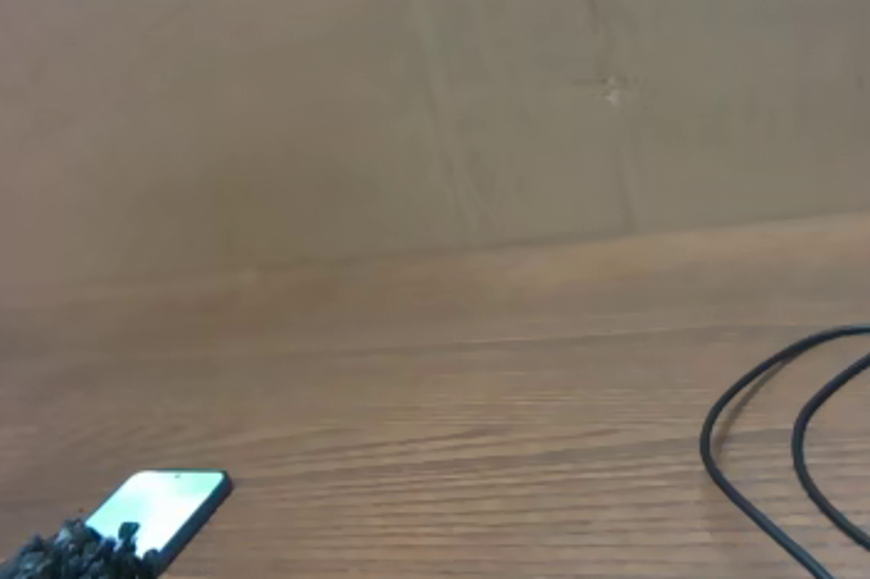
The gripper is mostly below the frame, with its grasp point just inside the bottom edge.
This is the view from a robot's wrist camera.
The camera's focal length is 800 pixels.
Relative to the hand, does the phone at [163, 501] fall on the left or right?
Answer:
left
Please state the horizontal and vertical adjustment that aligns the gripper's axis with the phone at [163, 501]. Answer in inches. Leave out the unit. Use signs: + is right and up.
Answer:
-8.1, -9.1
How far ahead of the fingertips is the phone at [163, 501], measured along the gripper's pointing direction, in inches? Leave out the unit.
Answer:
11.1
